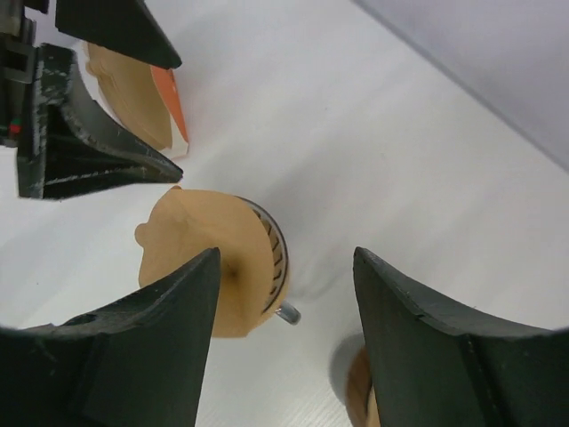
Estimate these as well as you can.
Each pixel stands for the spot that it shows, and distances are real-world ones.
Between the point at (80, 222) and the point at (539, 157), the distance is 25.2 inches.
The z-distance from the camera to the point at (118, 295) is 16.5 inches.
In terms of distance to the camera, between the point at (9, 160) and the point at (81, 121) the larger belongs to the point at (9, 160).
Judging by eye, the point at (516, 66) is 18.0 inches from the camera.
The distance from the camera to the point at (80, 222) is 17.5 inches.
